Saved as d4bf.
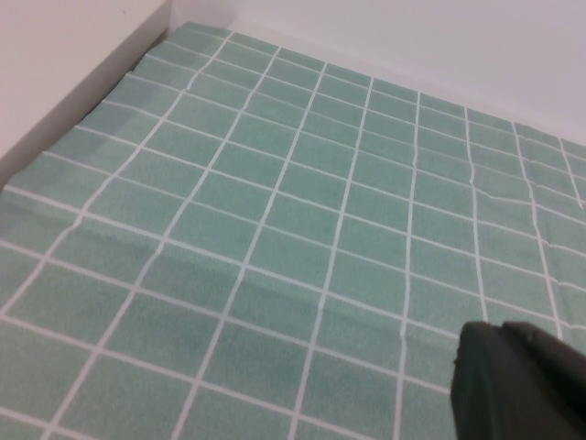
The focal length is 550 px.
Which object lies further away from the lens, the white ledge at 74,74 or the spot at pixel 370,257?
white ledge at 74,74

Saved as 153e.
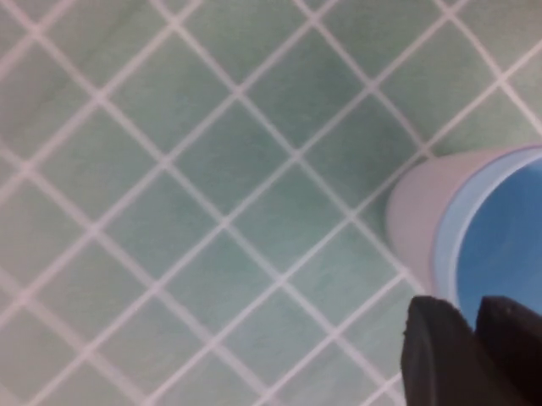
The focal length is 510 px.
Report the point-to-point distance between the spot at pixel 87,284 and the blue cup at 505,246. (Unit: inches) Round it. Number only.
8

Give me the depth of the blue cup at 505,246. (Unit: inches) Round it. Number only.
10

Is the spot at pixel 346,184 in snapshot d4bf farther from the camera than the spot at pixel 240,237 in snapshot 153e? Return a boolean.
true

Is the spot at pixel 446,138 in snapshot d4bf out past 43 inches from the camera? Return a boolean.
false

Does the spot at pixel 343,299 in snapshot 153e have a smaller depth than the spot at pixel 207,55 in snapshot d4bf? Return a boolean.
true

